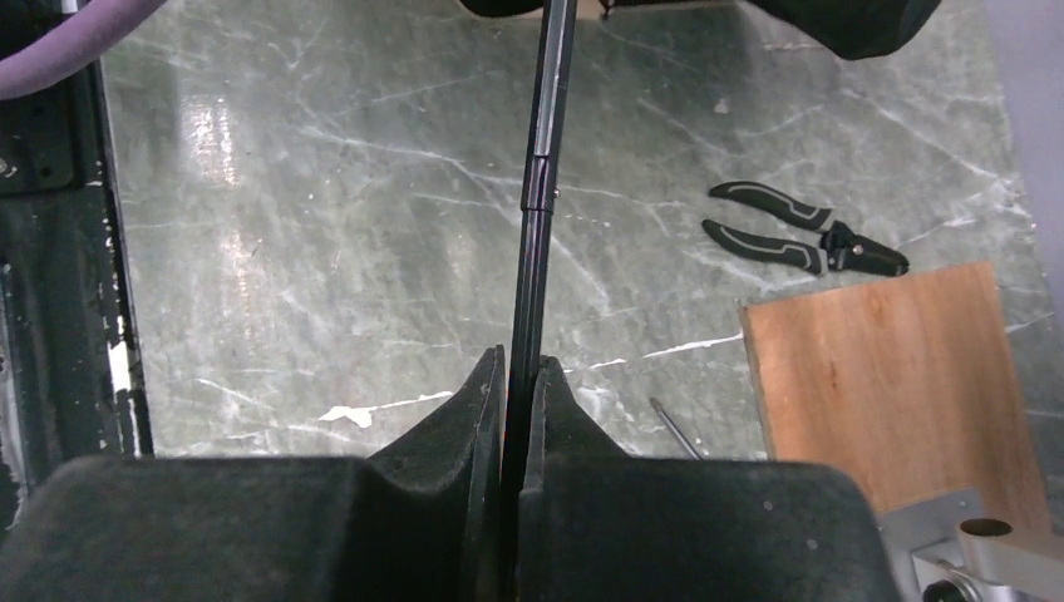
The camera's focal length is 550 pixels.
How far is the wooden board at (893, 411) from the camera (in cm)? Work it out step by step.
True size ≈ 16.9 cm
Endpoints: (869, 285), (911, 502)
Size in the image = √((911 − 869)² + (502 − 285)²) = 221 px
Depth = focal length × true size ÷ size in the image = 550 × 16.9 ÷ 221 = 42.1 cm
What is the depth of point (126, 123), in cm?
35.7
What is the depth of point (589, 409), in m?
0.39
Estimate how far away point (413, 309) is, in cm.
37.7
